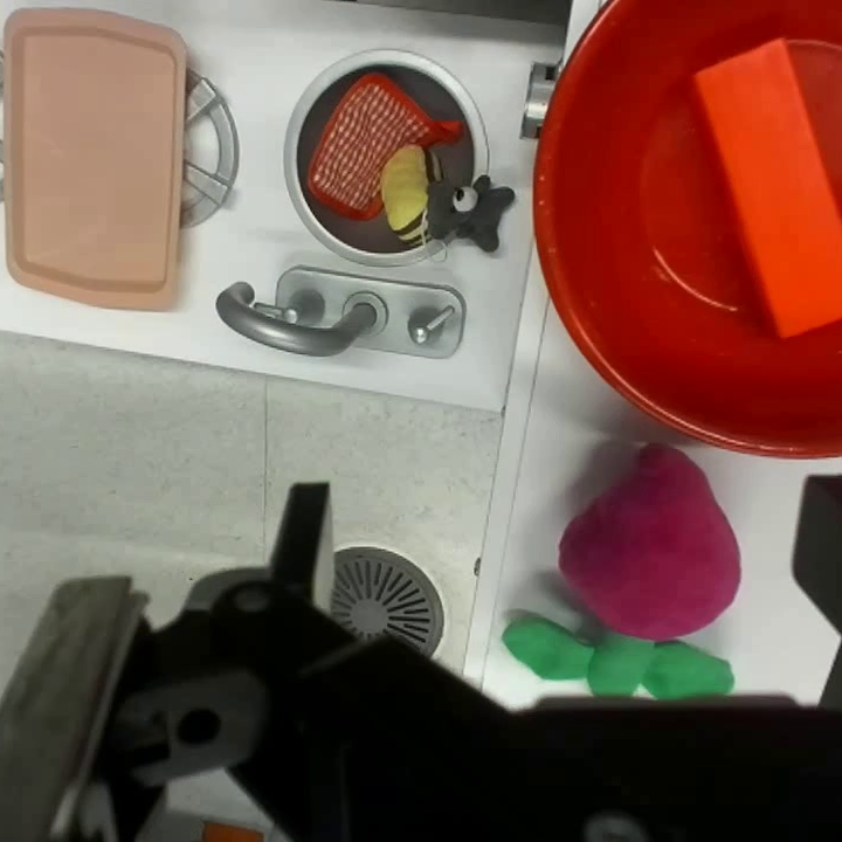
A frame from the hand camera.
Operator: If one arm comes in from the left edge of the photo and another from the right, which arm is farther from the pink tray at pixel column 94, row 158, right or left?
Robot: right
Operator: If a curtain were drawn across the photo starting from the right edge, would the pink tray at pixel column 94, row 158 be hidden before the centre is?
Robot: no
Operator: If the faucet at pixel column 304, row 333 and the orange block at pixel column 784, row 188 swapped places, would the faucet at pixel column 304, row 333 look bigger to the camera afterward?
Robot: yes
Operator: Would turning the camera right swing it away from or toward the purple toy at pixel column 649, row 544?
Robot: toward
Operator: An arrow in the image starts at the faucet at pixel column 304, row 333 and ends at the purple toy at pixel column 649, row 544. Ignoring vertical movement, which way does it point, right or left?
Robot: right
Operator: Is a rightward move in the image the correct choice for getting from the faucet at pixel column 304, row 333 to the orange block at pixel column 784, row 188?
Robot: yes
